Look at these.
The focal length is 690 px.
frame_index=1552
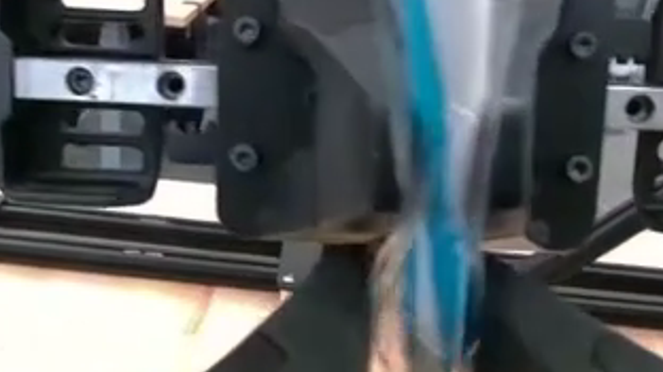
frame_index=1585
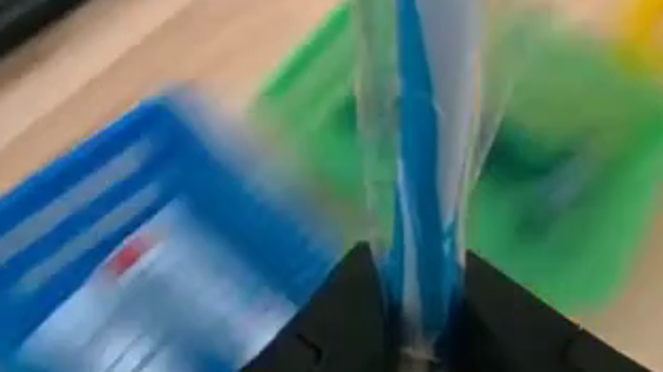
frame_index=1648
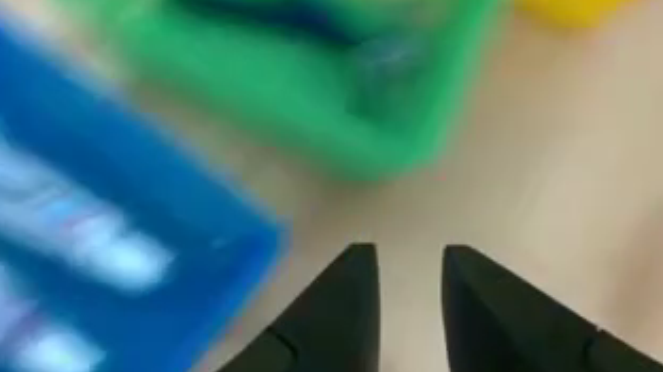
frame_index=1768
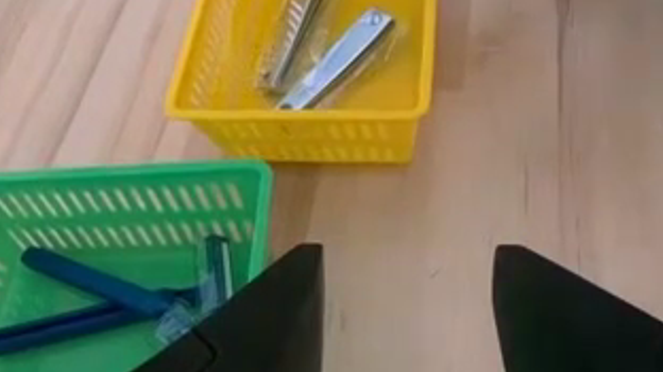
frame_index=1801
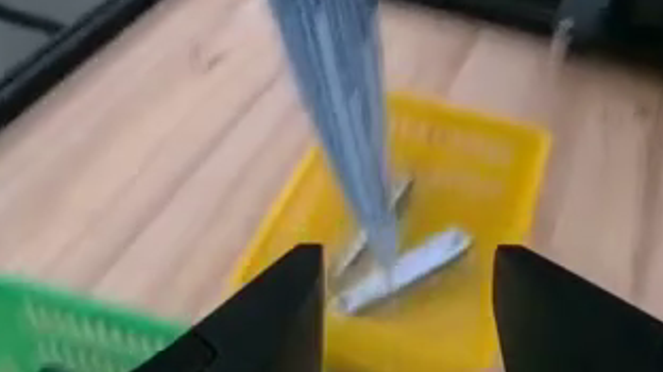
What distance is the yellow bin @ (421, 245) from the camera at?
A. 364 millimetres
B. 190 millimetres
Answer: A
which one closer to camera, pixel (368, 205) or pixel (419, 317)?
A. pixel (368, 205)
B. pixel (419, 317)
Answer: A
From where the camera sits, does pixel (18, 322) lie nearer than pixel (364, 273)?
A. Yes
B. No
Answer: A
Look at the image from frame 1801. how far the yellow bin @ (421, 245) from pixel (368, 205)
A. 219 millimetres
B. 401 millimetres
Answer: A
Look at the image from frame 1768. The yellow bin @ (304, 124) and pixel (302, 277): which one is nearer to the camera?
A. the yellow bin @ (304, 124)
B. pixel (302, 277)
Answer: B
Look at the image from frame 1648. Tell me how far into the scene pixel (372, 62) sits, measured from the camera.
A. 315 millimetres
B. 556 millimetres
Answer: A
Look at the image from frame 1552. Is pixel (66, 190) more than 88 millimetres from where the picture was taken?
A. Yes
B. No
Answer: A
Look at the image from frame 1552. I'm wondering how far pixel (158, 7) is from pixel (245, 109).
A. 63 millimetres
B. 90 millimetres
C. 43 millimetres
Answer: C
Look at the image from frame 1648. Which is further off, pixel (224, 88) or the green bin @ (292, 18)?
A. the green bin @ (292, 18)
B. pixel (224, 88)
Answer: A
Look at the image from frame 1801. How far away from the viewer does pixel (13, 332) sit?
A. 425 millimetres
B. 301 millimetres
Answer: B
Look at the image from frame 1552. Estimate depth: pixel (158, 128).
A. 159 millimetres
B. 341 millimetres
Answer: A
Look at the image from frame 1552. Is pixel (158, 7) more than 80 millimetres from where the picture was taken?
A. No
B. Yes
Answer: B
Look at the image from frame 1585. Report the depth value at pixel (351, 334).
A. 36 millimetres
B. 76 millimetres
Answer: B
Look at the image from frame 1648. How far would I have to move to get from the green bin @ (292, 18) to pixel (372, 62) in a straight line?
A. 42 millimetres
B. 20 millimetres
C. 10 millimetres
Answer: A
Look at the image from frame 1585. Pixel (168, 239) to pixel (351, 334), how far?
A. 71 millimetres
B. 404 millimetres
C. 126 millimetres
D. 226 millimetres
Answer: D
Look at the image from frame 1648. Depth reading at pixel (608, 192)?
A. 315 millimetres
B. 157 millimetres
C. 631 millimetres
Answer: A
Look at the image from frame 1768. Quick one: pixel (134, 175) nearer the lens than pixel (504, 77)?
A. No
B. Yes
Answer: B
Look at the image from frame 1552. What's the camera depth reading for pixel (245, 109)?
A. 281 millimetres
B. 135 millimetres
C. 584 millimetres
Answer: B
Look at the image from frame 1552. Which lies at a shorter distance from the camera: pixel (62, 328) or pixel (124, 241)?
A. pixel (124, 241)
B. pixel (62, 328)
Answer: B
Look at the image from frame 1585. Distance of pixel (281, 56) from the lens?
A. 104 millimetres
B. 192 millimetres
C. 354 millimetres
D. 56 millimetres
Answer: C
